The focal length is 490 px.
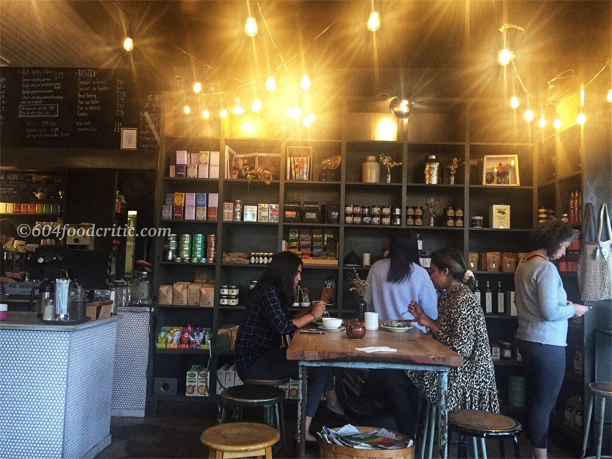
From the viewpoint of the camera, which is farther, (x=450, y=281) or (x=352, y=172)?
(x=352, y=172)

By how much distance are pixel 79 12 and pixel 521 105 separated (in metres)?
4.13

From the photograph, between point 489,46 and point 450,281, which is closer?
point 450,281

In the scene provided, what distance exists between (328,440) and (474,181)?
3.61m

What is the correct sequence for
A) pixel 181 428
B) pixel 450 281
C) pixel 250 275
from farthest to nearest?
pixel 250 275
pixel 181 428
pixel 450 281

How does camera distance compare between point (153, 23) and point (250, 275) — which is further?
point (250, 275)

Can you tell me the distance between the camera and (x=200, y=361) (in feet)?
16.1

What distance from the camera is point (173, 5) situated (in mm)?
4031

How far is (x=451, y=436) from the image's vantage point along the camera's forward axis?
405 centimetres

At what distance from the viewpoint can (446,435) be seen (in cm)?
229

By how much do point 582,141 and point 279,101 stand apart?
2781 mm

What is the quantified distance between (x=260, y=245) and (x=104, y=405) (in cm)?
214

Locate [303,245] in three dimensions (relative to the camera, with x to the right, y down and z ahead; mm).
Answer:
(-27, 166, 4949)

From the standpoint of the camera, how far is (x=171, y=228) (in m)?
5.01

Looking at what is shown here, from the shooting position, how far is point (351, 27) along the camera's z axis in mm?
4289

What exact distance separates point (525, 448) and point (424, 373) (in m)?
1.80

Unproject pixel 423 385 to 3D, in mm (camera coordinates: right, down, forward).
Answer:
(672, 894, 2805)

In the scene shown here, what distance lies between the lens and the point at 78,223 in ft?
22.1

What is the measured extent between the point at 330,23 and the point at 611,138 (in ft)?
8.00

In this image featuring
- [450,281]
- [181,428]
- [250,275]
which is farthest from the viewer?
[250,275]

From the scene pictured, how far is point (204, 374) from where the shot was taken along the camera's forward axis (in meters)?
4.59

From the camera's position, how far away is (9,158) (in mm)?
5758

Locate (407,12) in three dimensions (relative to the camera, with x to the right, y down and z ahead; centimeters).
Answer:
(83, -178, 403)
